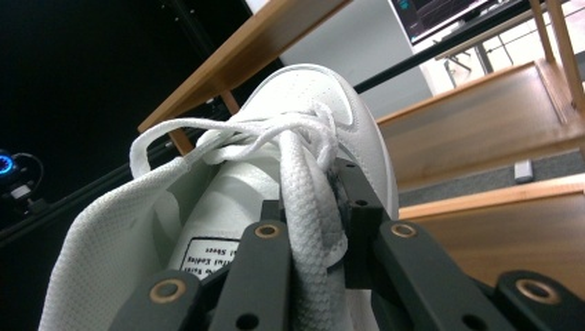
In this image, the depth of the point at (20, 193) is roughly 1019 mm.
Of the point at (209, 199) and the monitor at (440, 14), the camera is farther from the monitor at (440, 14).
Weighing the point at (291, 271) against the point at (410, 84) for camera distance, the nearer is the point at (291, 271).
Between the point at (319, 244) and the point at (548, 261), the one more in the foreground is the point at (319, 244).
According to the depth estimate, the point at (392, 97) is 1799 mm from the camera.
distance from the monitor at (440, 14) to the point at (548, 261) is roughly 1549 mm
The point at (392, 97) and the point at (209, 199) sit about 1827 mm from each other.
